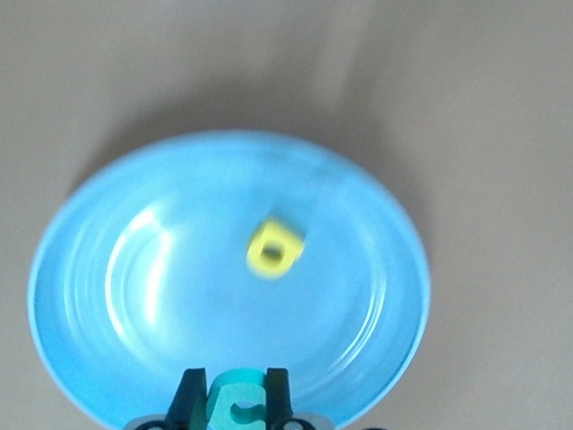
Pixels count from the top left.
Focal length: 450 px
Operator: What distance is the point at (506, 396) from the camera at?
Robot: 11.9in
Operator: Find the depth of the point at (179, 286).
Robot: 9.0in
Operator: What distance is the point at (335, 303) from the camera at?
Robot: 9.5in
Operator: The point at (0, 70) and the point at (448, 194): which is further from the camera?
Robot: the point at (448, 194)
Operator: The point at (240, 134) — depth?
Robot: 8.0in
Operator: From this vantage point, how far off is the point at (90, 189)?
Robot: 7.3in
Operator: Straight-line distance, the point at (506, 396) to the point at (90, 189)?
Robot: 11.3in
